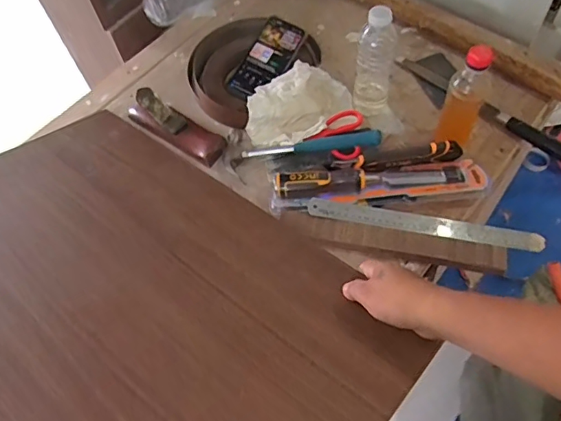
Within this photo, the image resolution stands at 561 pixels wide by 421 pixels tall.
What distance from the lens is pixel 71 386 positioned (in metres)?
0.476

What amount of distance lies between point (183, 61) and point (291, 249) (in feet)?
1.556

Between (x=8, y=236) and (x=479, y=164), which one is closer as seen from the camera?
(x=8, y=236)

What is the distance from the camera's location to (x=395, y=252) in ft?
2.175

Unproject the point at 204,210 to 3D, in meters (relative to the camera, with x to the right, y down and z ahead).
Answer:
(-0.104, 0.000, 0.664)

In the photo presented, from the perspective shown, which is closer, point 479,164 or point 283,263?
point 283,263

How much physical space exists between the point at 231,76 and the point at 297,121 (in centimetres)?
15.6

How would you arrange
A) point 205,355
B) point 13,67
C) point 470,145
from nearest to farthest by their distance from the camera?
point 205,355, point 470,145, point 13,67

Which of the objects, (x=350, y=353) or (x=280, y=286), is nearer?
(x=350, y=353)

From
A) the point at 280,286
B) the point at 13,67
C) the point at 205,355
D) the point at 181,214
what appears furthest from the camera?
the point at 13,67

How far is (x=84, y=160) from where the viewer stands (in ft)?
2.372

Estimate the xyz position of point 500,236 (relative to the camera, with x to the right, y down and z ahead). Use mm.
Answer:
(311, 37, 685)

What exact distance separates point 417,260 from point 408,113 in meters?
0.272

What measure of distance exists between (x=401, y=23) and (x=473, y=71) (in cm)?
34.2

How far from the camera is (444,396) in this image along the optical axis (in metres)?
1.078

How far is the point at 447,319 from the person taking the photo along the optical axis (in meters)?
0.458

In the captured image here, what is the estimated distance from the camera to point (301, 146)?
73.4 centimetres

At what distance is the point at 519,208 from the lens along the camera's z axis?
1490 millimetres

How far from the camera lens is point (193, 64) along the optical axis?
82.4 centimetres

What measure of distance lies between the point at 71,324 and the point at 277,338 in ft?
0.728

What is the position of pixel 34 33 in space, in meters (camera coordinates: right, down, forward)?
(-1.042, -0.748, 2.055)

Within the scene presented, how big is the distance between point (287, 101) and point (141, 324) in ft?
1.386

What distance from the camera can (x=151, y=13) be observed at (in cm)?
94.7
